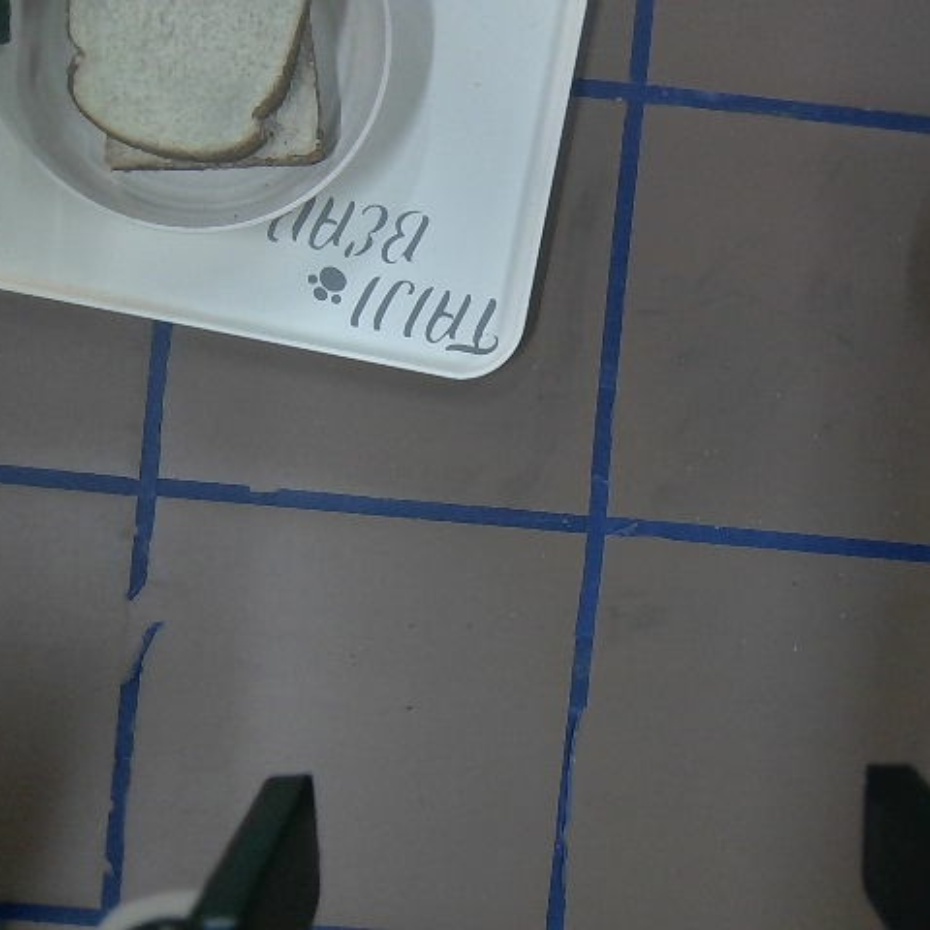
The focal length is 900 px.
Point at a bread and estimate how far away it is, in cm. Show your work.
Position in the image: (179, 78)
Endpoints: (70, 81), (289, 81)
Span in pixels = 289 - 70 = 219 px
Real span ≈ 10.9 cm
Distance from the camera = focal length · real span / span in pixels = 900 · 10.9 / 219 = 44.8 cm
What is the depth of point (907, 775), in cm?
13.9
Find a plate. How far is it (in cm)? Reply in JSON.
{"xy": [24, 72], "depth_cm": 47.6}
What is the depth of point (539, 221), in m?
0.488
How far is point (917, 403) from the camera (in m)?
0.501
